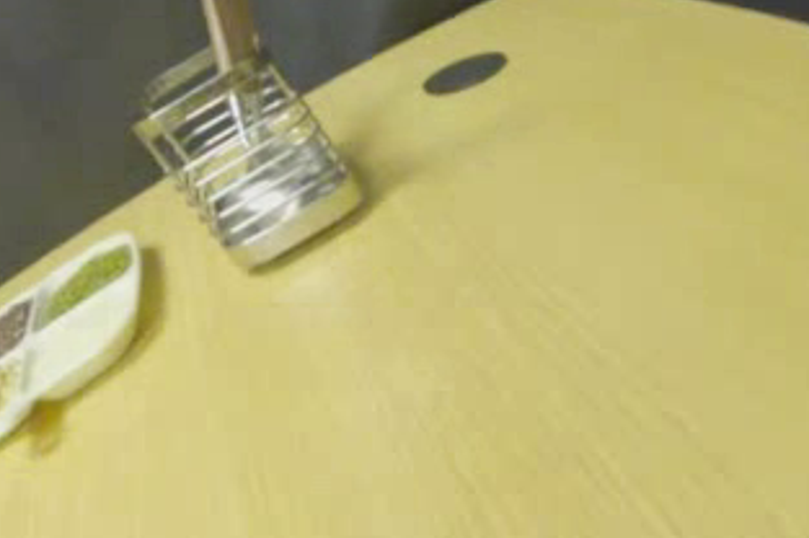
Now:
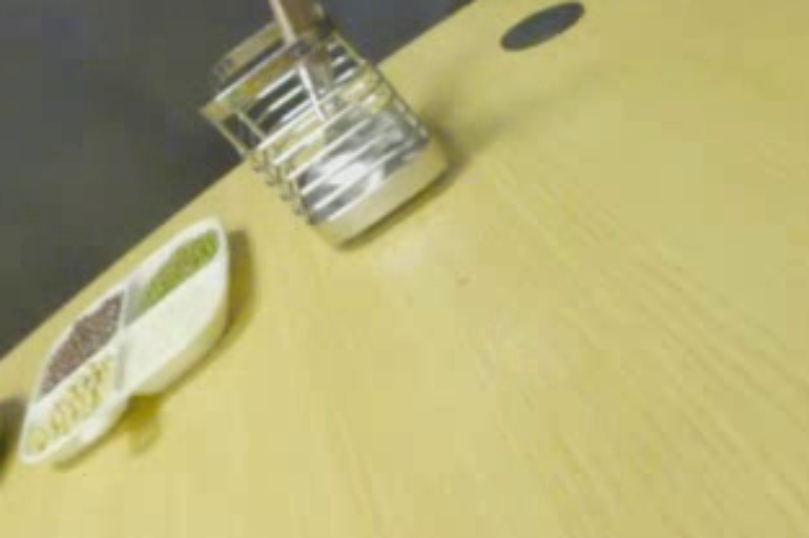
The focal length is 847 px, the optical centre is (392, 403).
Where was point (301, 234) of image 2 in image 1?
[214, 255]
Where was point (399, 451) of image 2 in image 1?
[298, 468]
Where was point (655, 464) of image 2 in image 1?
[541, 490]
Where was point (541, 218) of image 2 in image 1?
[448, 258]
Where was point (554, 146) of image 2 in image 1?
[465, 190]
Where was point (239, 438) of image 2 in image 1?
[140, 448]
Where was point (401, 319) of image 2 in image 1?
[306, 344]
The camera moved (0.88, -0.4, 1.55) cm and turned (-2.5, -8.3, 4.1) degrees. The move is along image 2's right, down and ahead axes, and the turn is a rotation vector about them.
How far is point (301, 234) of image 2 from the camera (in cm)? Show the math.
Same point in image 1: (214, 255)
Lens distortion: too large to triangulate
Estimated depth ≈ 45.3 cm
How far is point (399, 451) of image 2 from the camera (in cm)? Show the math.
Same point in image 1: (298, 468)
Lens distortion: too large to triangulate
Estimated depth ≈ 27.2 cm
